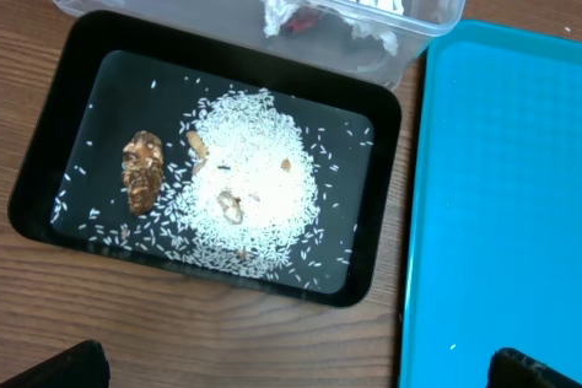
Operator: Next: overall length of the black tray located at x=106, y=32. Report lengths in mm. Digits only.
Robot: 273
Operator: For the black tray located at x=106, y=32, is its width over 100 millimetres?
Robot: Yes.
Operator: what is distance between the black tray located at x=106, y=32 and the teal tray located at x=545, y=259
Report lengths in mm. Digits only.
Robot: 434
